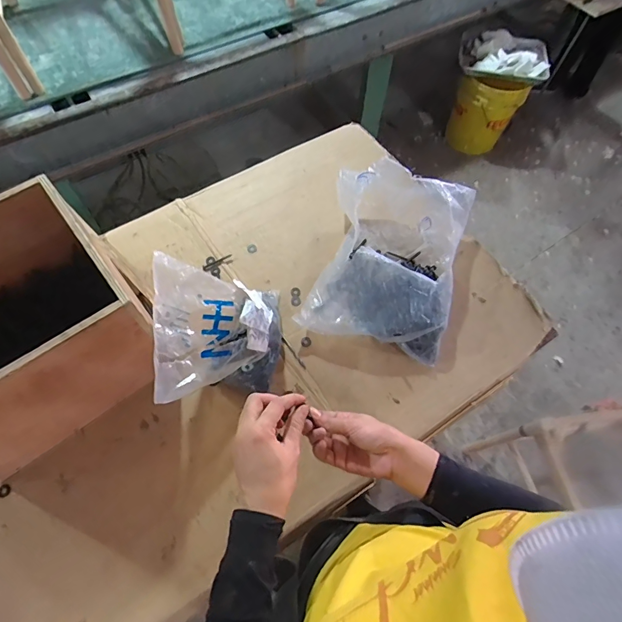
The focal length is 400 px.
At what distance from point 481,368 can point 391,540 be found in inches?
14.84

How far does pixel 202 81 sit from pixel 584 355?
1.642 meters

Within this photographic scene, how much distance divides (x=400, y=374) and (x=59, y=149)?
122.4cm

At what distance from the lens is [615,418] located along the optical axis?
1.081 meters

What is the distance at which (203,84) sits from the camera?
4.464ft

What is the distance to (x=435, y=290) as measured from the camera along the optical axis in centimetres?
67.5

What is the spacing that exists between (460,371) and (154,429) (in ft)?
1.721

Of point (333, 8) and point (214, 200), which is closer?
point (214, 200)

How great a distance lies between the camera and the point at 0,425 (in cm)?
51.1

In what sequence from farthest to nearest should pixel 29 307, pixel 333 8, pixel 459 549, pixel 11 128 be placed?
1. pixel 333 8
2. pixel 11 128
3. pixel 29 307
4. pixel 459 549

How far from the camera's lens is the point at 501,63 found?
5.996 ft

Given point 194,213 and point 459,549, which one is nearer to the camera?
point 459,549

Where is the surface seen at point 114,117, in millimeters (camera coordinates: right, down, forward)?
(-627, -617, 1281)

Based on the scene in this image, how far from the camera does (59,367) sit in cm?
50.8

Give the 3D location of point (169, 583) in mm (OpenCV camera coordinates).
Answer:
(-201, 387, 563)

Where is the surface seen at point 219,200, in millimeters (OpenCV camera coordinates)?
(-199, -240, 866)

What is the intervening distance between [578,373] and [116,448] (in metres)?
1.485

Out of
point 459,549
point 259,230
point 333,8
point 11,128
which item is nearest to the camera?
point 459,549

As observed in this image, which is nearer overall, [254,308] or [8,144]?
[254,308]

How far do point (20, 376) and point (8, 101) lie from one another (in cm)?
111.8

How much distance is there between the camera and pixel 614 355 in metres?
1.429

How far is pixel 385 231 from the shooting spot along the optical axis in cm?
82.1

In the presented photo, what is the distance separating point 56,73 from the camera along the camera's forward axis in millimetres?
1256
